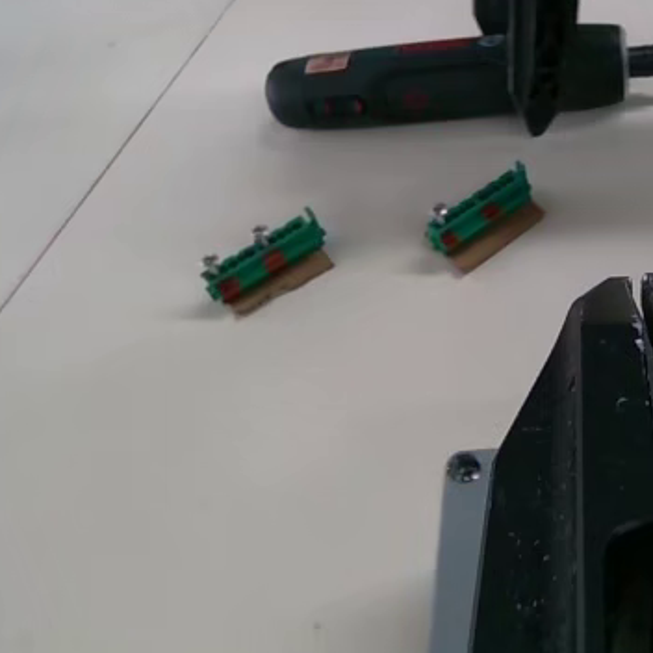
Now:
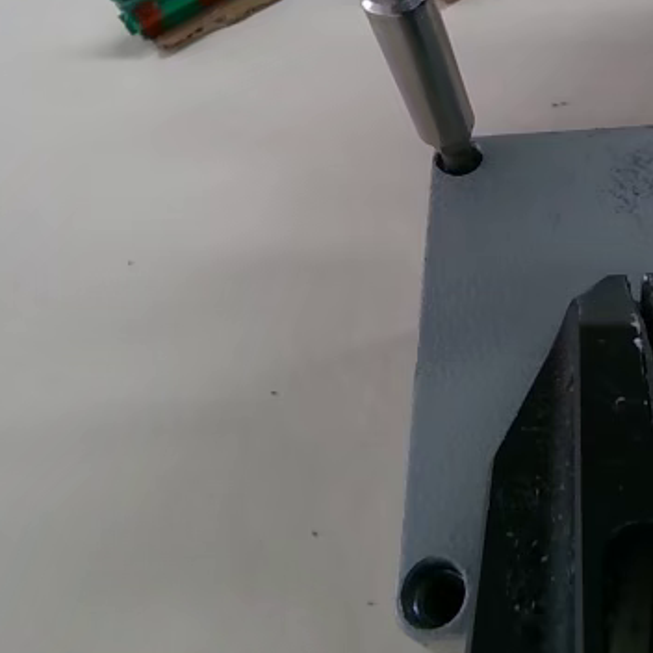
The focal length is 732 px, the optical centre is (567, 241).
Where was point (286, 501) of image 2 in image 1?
out of view
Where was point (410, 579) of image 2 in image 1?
out of view
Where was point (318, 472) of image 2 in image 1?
out of view
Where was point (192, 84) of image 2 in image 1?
[260, 344]
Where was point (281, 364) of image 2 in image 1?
[325, 600]
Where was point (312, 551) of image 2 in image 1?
out of view
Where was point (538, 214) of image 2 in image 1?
hidden
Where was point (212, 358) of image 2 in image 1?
[271, 594]
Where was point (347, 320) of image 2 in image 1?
[379, 560]
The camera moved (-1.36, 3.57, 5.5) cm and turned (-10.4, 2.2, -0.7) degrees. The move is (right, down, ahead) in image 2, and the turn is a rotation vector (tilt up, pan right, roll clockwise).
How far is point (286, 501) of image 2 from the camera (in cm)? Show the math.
In image 1: out of view, so can't triangulate
Depth by eye ≈ 14.9 cm
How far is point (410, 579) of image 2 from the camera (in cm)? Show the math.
In image 1: out of view, so can't triangulate
Depth by eye ≈ 8.6 cm
